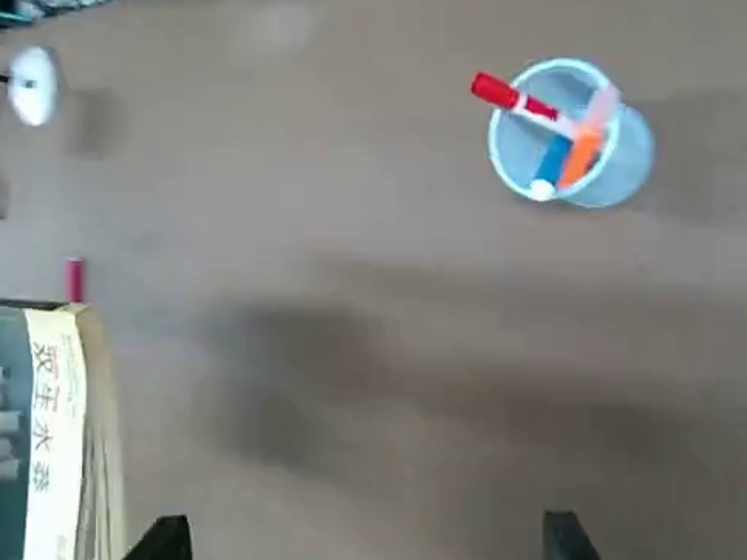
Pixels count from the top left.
1. Compute the depth of the book located at (x=3, y=443) in camera coordinates. Give it in millimetres. Reply in plain English.
The book located at (x=3, y=443) lies at roughly 384 mm from the camera.
2. lateral delta fingertips to the book located at (x=3, y=443)
Give it in millimetres. Reply in plain English.
The left/right gap between the gripper fingers and the book located at (x=3, y=443) measures 252 mm left.
